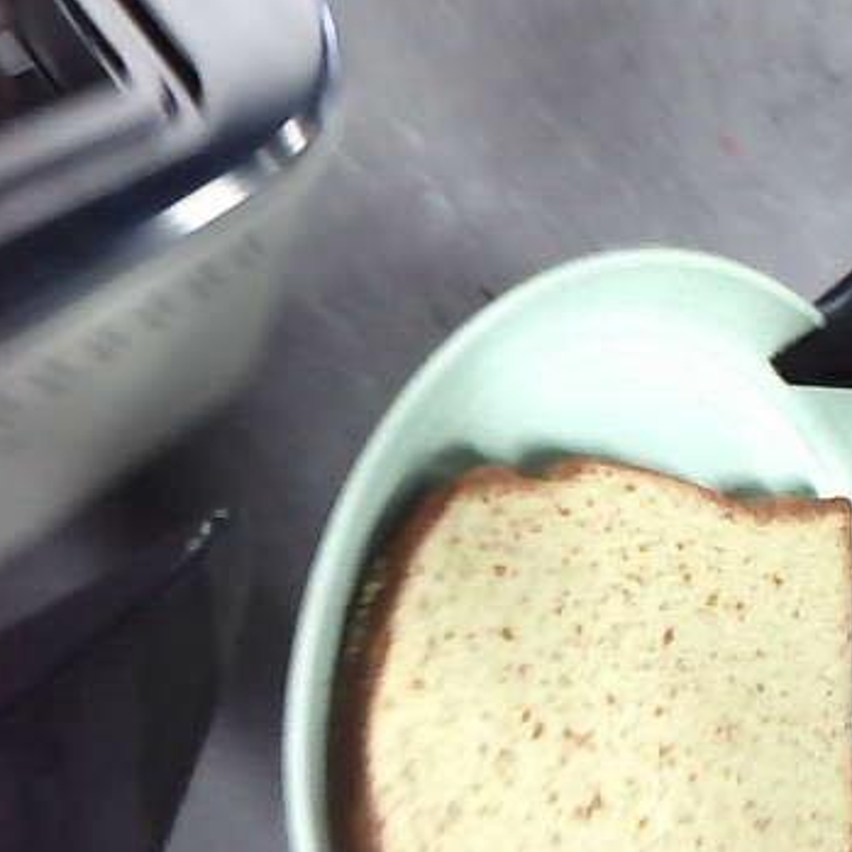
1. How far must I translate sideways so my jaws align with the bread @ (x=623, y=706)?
1.0cm to the right
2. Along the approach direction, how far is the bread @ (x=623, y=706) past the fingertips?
8.2cm
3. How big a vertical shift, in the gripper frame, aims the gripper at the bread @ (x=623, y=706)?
9.3cm down
